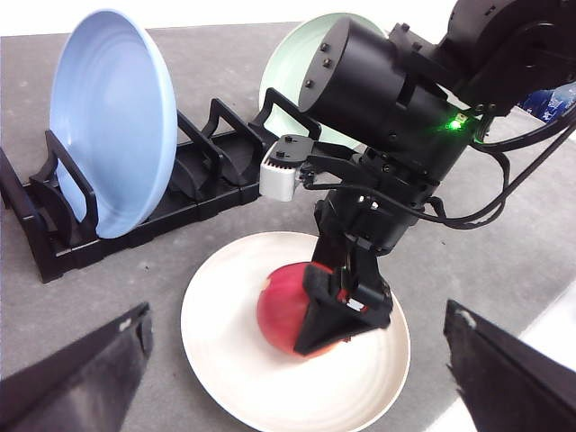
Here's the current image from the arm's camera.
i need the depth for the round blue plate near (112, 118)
About 40.8 cm
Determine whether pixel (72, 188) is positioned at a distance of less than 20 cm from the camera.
No
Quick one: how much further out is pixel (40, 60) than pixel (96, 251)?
About 23.7 cm
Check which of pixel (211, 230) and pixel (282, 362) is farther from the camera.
Pixel (211, 230)
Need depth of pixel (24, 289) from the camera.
About 35.5 cm
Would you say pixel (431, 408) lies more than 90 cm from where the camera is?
No
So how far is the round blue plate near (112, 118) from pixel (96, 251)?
About 13.3 cm
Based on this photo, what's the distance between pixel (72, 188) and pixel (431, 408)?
About 39.8 cm
